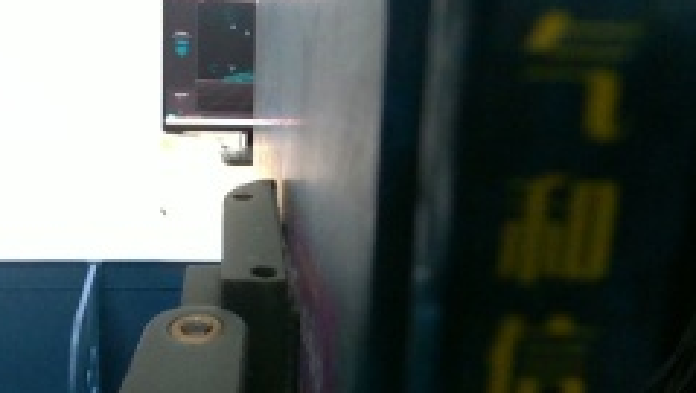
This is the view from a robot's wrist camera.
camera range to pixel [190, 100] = 157.9 cm.
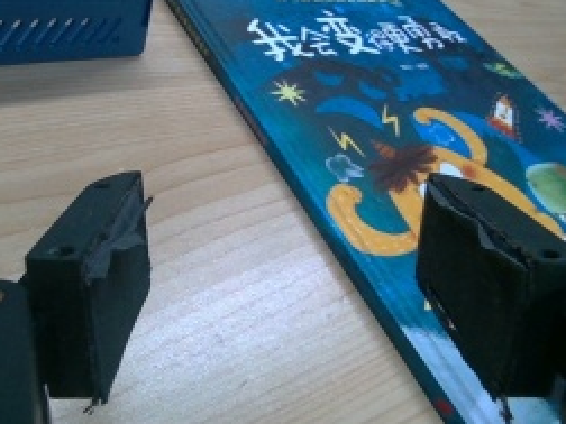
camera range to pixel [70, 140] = 17.5 cm.
